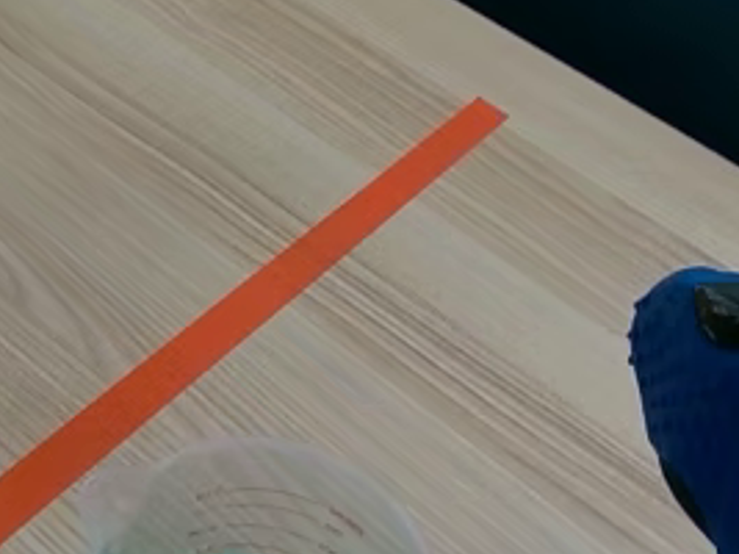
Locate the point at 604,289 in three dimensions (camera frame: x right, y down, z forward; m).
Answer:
(0.105, 0.006, 0.496)

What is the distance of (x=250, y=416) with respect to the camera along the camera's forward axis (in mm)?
411

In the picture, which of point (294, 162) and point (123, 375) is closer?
point (123, 375)

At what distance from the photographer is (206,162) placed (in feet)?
1.62

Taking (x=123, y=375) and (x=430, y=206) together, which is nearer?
(x=123, y=375)

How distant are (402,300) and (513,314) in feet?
0.16

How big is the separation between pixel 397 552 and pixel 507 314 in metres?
0.20

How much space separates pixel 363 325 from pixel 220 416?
7.7 cm

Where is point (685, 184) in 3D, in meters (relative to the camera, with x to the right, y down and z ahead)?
(0.157, -0.047, 0.555)

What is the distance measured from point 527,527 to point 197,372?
137mm

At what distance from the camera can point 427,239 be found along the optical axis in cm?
49.2

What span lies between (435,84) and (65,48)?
0.19m

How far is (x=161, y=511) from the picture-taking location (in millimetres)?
300

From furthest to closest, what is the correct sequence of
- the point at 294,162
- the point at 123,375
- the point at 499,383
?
the point at 294,162, the point at 499,383, the point at 123,375

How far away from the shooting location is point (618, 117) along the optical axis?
0.58 m

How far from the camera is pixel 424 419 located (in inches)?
16.81

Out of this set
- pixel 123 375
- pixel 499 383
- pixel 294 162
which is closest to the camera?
pixel 123 375

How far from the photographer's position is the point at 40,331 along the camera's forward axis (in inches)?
16.34

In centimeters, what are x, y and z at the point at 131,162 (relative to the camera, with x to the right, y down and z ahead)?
(-10.8, -5.2, 48.4)

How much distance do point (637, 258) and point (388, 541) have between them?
262 millimetres

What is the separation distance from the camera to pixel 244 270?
458 mm

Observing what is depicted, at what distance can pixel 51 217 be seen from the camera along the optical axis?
0.45 meters

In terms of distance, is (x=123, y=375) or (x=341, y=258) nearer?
(x=123, y=375)
